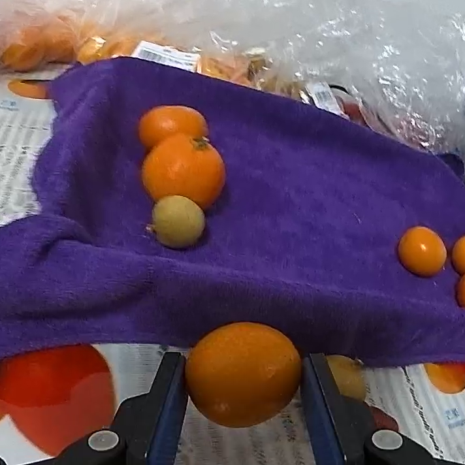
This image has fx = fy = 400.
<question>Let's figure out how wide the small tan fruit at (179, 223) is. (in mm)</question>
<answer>about 24 millimetres</answer>
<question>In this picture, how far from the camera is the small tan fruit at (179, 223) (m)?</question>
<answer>about 0.179 metres</answer>
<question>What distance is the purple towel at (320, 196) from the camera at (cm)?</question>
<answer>about 28.1 centimetres</answer>
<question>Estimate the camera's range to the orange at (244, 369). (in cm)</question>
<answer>about 10.7 centimetres</answer>
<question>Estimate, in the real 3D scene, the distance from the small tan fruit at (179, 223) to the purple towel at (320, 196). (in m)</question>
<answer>about 0.135 metres</answer>
